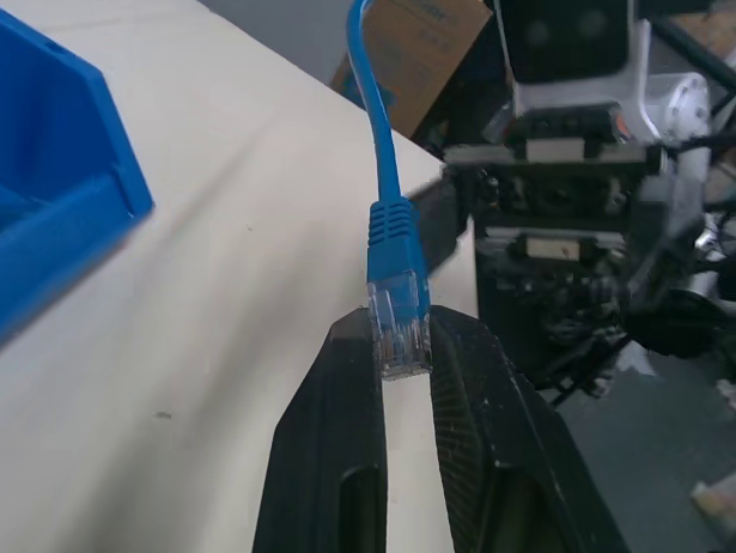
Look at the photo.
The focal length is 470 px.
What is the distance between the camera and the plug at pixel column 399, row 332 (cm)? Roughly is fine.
9 centimeters
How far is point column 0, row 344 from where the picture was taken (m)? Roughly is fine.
0.18 meters
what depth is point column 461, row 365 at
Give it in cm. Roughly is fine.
7 centimeters
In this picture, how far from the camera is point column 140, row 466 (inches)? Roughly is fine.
7 inches
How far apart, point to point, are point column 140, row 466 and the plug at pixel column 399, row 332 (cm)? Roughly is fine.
14 centimeters
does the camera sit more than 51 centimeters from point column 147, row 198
No
